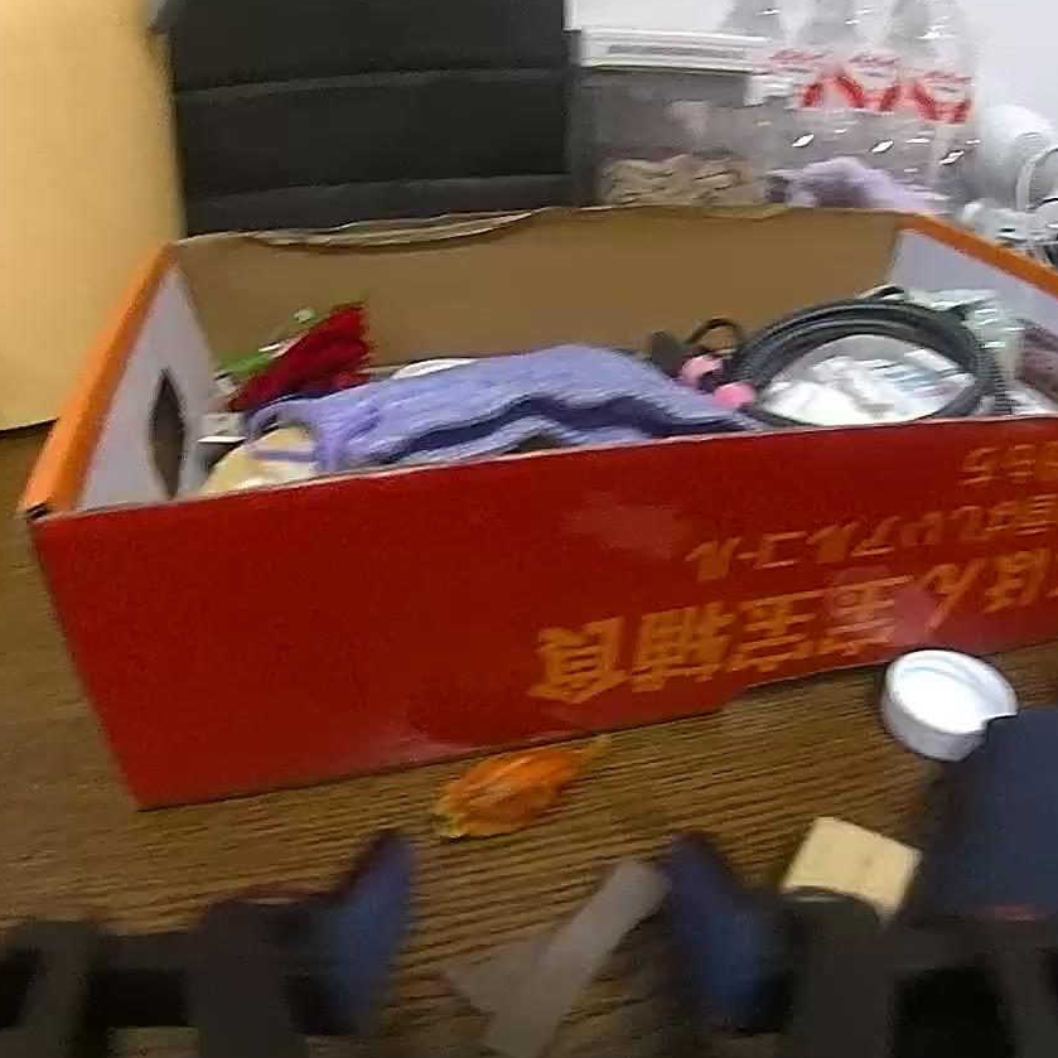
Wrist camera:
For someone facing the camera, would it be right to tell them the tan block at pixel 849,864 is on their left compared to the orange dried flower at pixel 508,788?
yes
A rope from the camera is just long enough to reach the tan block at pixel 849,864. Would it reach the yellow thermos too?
no
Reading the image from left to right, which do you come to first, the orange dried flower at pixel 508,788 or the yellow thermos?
the yellow thermos
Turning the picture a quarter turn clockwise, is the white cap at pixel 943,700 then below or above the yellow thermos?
below
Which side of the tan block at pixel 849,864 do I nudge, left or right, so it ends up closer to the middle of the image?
right
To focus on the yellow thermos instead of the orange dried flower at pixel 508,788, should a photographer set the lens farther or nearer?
farther
